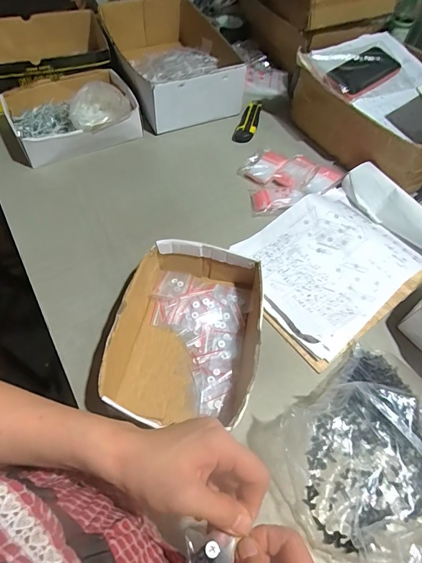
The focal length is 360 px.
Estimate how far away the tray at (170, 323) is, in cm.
48.4
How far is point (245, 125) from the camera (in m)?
0.76
